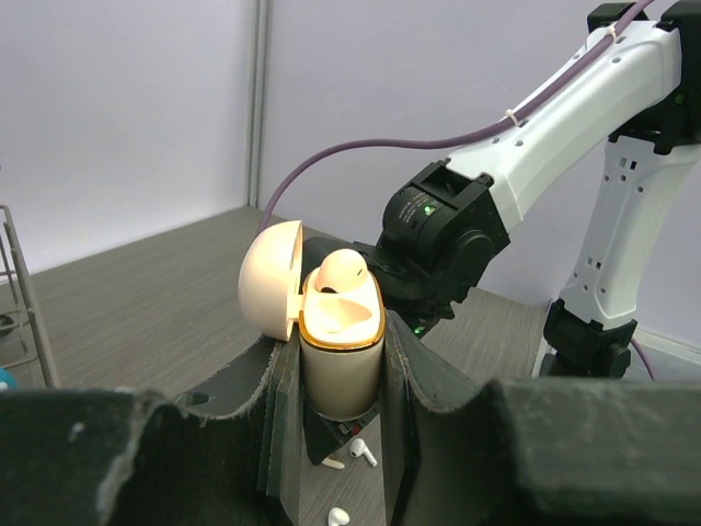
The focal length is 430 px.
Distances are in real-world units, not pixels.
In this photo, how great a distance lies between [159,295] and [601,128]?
0.596 m

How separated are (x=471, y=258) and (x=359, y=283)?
18.2 cm

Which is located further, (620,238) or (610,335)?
(610,335)

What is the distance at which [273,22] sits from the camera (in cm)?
89.8

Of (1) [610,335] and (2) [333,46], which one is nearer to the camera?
(1) [610,335]

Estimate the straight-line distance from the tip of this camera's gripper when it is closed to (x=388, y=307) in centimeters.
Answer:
15.7

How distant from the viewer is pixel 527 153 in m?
0.299

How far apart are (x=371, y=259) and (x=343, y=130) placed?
66.2cm

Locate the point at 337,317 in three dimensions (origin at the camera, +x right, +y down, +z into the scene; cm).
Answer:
(-0.4, 1.3, 11.0)

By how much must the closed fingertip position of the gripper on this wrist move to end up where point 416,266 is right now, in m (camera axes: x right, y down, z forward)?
(0.049, -0.017, 0.156)

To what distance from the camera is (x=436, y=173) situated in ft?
1.051

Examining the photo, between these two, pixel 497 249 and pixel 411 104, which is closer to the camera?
pixel 497 249

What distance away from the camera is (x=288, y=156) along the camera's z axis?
98.5 cm

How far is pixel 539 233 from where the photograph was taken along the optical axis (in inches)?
30.59

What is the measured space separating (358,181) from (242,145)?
298 millimetres

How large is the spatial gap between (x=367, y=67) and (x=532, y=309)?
0.554 meters

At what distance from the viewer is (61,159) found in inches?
25.88

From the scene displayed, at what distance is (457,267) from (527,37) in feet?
1.898

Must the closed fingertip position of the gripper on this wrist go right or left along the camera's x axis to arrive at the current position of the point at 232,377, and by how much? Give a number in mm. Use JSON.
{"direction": "left", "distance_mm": 20}

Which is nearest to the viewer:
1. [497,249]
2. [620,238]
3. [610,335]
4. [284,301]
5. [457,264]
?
[284,301]

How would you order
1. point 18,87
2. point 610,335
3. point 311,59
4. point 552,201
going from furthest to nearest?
point 311,59
point 552,201
point 18,87
point 610,335

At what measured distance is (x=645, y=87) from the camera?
31.2cm

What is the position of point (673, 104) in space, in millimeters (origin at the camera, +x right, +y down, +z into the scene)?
(255, -128, 338)

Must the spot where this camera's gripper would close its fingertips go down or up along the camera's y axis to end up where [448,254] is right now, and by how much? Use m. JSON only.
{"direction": "up", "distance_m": 0.025}

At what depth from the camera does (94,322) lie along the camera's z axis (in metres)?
0.564

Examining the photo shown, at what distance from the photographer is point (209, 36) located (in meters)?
0.819

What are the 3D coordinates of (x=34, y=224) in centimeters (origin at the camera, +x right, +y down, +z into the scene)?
(-48.9, -6.4, 65.5)
